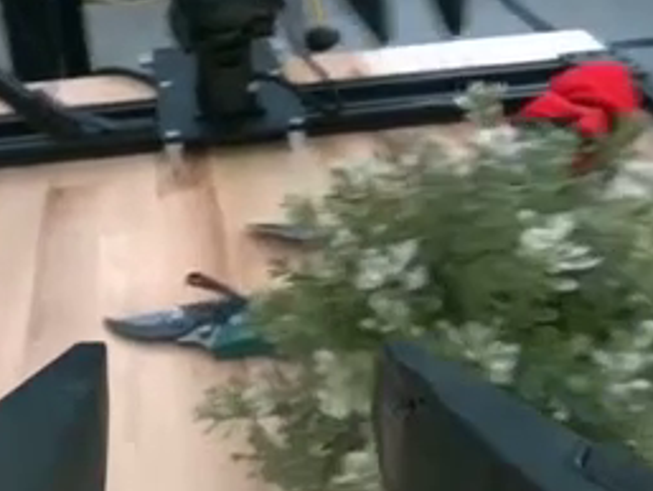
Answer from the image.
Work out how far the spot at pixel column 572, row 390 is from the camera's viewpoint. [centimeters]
~23.6 centimeters.
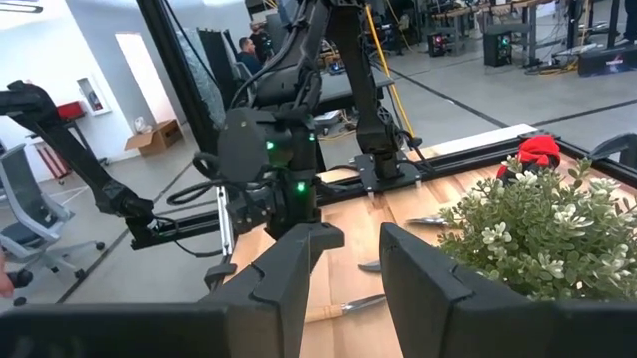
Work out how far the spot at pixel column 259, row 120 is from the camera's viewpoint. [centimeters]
~33.6 centimeters.
